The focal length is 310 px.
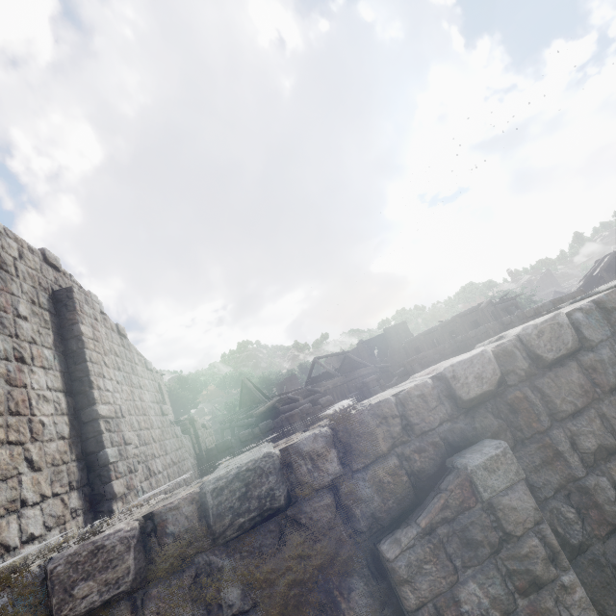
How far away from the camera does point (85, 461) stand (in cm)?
638

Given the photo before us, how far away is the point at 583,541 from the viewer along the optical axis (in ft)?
8.92

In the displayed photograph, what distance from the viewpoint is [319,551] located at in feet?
8.00

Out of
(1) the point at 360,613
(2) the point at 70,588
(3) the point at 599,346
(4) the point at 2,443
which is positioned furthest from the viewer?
(4) the point at 2,443

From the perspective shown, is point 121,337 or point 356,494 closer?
point 356,494

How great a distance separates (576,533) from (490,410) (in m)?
1.20

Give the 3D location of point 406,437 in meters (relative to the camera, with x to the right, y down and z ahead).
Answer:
(0.91, 1.19, 2.83)

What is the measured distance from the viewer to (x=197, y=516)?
2428 millimetres

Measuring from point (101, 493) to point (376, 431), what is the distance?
6.50m

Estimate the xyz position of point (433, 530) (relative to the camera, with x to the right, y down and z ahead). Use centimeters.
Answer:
(94, 167, 231)

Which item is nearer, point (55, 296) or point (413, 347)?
point (55, 296)

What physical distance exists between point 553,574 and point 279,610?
2.07 meters

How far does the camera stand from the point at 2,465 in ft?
14.8

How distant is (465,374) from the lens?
9.80ft

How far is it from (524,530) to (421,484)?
772 mm

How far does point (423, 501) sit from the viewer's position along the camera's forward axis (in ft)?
8.54

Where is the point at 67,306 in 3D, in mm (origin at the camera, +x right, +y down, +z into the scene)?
(-5778, -35, 7410)

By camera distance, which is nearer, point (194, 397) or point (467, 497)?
point (467, 497)

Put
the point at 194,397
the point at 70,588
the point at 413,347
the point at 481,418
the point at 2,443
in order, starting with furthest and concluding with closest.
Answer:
the point at 194,397 → the point at 413,347 → the point at 2,443 → the point at 481,418 → the point at 70,588

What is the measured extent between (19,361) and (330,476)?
241 inches

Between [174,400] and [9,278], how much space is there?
67.3 meters

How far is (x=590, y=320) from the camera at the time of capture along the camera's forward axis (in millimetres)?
3494

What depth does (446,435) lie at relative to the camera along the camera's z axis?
2877 millimetres
